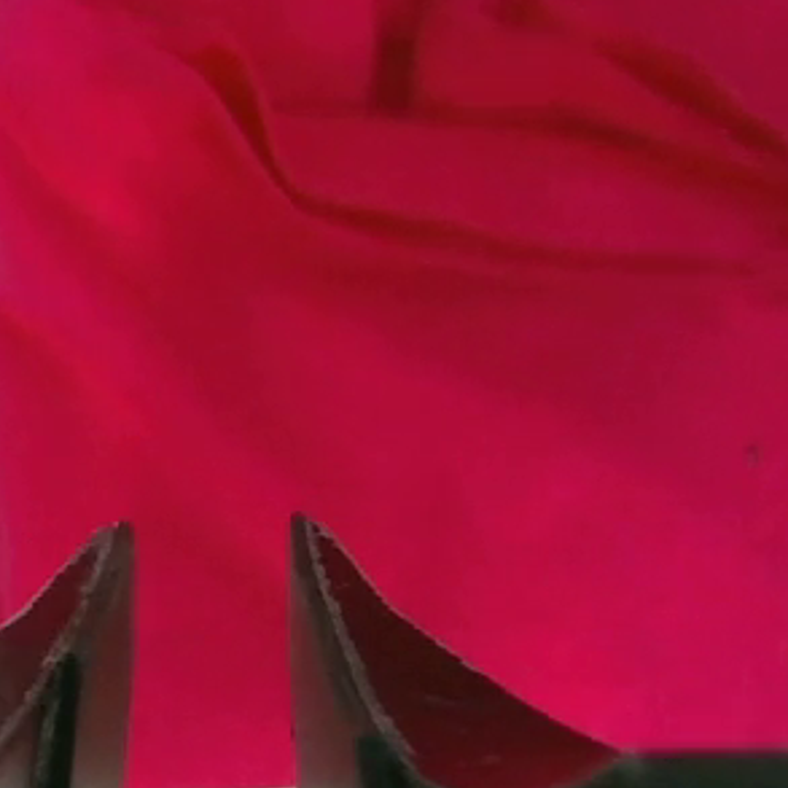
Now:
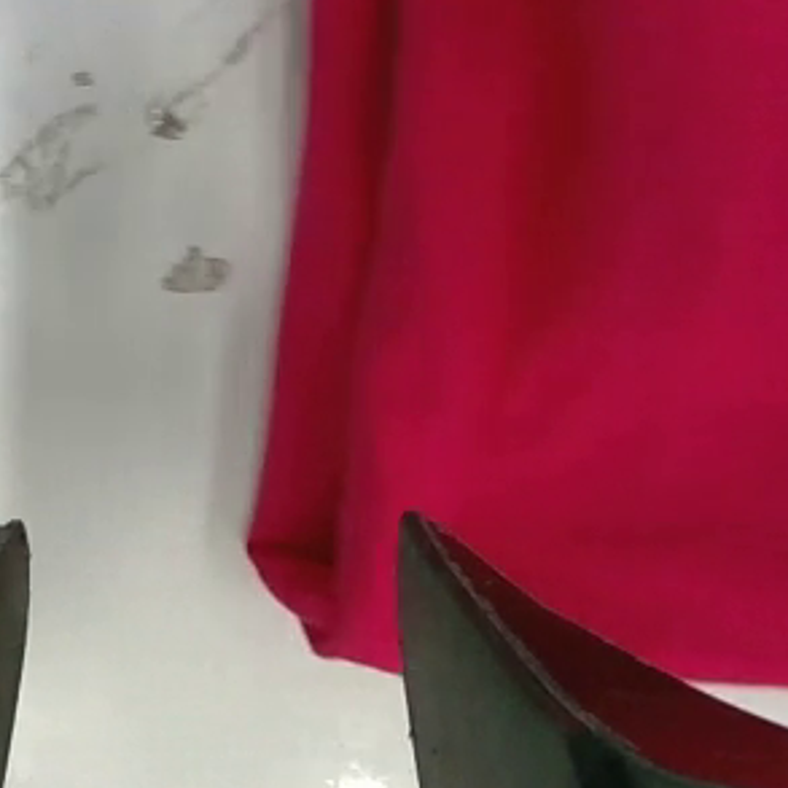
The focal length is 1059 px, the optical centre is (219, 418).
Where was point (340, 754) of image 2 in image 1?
out of view
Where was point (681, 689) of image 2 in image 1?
on the gripper
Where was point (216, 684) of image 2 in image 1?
out of view
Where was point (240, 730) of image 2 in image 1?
out of view
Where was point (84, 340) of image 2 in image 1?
out of view
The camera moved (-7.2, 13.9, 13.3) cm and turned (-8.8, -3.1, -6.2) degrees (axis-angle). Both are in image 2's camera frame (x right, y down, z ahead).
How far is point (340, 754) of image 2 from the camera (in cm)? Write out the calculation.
Same point in image 1: out of view, so can't triangulate
Estimated depth ≈ 20.9 cm
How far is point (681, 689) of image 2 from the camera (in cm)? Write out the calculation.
Same point in image 1: it moves with the camera, so can't triangulate
Estimated depth ≈ 8.8 cm
